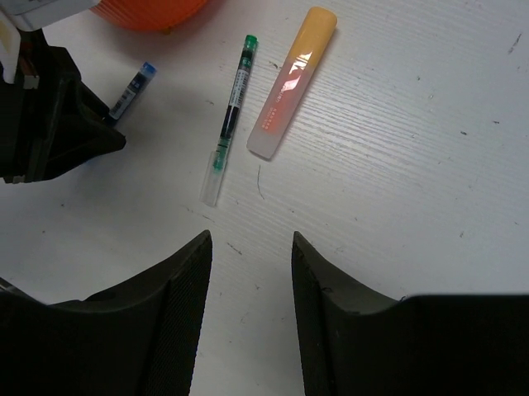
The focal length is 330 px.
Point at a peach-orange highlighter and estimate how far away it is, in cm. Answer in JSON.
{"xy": [316, 30], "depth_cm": 23.8}
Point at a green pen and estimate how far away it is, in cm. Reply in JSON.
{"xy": [219, 156], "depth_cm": 26.6}
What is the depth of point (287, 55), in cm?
25.9
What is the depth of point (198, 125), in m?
0.28
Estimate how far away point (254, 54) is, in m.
0.27
